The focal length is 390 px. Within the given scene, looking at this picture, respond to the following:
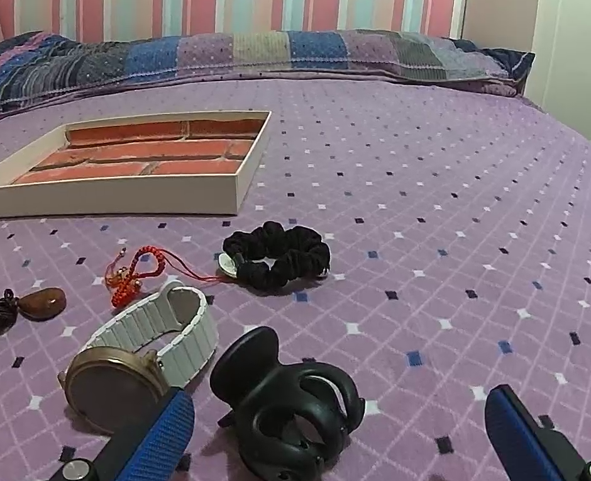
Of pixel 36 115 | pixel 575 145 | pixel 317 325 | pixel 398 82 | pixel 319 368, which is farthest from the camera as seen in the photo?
pixel 398 82

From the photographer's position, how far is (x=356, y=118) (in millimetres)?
607

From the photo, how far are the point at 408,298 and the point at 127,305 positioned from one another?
0.165 meters

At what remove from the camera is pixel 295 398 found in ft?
0.388

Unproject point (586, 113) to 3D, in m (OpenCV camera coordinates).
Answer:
(1.093, -0.536, 1.131)

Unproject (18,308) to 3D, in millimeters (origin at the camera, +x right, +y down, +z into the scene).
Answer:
(-181, 37, 203)

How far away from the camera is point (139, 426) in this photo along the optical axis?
84 millimetres

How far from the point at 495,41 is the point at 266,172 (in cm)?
139.6

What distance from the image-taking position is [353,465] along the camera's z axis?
0.416 ft

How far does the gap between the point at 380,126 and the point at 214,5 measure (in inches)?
52.52

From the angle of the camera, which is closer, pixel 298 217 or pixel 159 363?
pixel 159 363

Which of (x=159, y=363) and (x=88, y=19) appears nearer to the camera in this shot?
(x=159, y=363)

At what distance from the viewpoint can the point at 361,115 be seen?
2.080ft

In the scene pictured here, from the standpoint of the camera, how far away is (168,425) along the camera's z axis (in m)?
0.093

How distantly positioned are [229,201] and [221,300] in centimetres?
11.4

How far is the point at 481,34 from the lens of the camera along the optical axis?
1.364 metres

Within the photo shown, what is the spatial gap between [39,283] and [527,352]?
0.310 meters

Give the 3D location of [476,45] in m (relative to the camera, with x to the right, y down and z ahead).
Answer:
(0.754, -0.878, 1.415)

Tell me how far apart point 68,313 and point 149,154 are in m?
0.292

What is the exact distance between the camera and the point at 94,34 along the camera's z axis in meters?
1.456

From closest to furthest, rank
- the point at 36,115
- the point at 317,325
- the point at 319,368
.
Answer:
the point at 319,368 < the point at 317,325 < the point at 36,115

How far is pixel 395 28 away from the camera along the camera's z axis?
5.075ft

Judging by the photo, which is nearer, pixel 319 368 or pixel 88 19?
pixel 319 368
